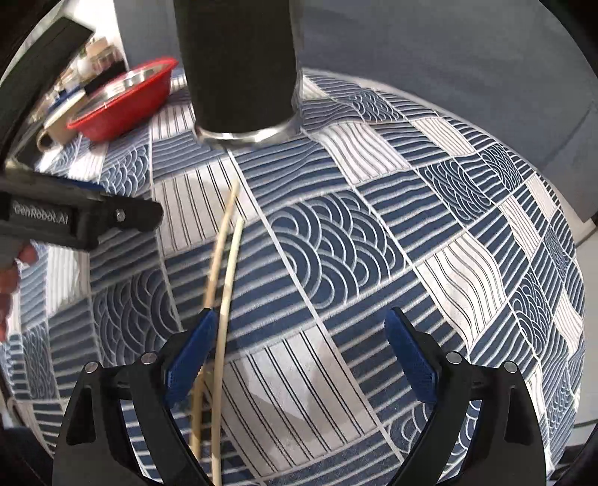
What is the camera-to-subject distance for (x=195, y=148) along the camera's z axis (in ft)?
0.612

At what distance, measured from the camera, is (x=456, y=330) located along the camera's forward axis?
0.390 ft

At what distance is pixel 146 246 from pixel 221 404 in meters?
0.115

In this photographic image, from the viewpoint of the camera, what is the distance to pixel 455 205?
17.0cm

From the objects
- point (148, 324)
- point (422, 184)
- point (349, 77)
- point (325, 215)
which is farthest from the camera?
point (349, 77)

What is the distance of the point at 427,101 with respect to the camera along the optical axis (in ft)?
0.850

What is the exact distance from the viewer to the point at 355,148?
0.630ft

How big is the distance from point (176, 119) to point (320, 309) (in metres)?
0.261

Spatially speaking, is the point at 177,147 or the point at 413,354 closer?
the point at 413,354

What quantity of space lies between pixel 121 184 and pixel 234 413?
0.213m

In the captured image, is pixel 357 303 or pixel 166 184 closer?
pixel 357 303

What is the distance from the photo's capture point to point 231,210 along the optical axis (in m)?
0.154

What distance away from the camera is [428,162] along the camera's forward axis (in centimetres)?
19.4

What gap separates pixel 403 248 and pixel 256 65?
0.551ft

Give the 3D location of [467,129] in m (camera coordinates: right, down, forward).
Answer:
(0.251, -0.178, 0.238)

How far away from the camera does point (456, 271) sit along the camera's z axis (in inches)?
5.48

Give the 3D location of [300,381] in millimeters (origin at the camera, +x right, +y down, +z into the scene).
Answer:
(1, 70, 106)
